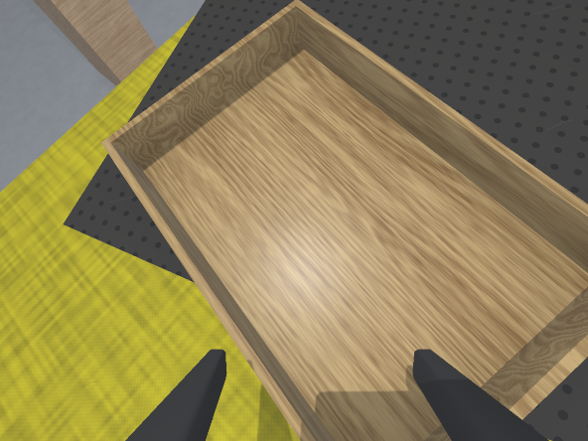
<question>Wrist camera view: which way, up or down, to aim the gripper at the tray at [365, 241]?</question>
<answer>up</answer>
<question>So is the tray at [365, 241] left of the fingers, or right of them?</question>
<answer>right</answer>
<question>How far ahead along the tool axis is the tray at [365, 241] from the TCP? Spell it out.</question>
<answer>seven centimetres</answer>
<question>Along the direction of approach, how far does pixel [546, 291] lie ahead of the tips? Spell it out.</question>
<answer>four centimetres</answer>
